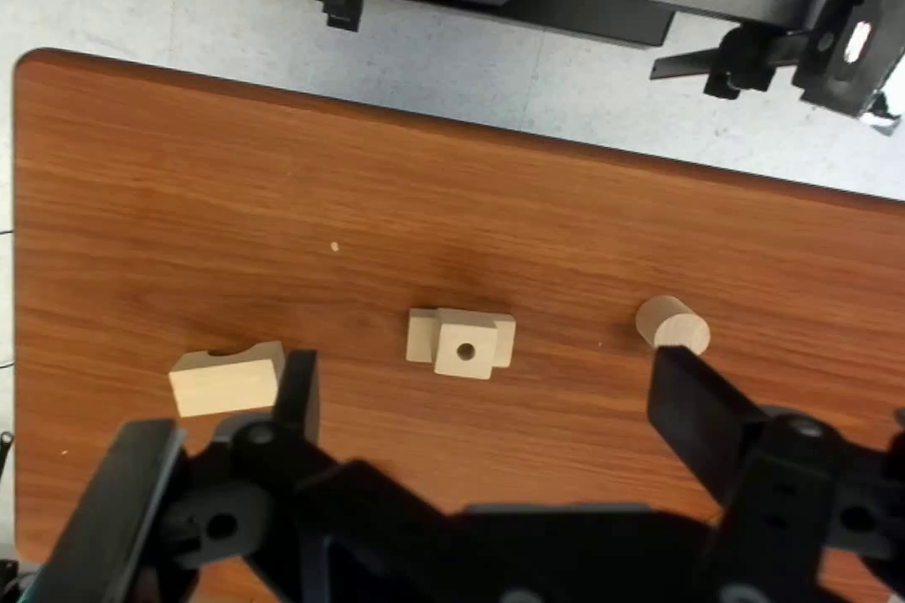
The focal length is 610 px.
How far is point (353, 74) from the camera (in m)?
1.09
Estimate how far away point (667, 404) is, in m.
0.15
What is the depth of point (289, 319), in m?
0.37
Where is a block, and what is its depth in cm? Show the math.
Position in the image: (672, 325)
Edge pixels: (636, 317), (709, 329)
Size in the image = sqrt((709 - 636)^2 + (329 - 317)^2) = 74 px
True size: about 4.0 cm
Depth = focal length * true size / size in the image = 610 * 4.0 / 74 = 33.0 cm
